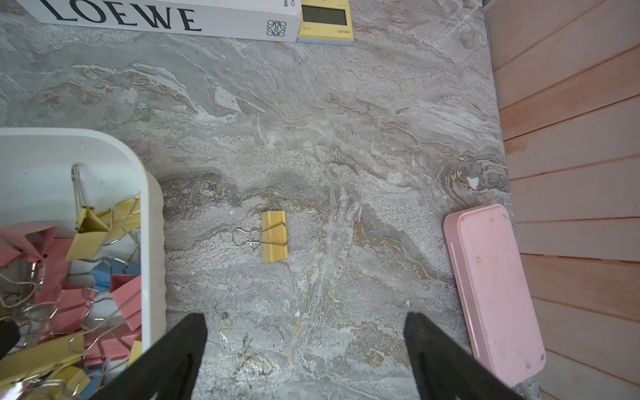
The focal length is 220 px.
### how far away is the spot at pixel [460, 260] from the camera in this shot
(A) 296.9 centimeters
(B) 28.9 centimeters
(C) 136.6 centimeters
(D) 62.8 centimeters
B

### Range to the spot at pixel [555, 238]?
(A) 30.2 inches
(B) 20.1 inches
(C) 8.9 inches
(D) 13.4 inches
D

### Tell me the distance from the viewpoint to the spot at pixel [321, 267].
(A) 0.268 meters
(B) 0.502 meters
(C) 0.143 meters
A

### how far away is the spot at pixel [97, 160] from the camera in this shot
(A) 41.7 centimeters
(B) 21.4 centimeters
B

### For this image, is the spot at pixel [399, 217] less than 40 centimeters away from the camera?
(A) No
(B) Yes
B

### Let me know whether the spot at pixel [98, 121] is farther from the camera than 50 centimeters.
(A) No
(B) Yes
A

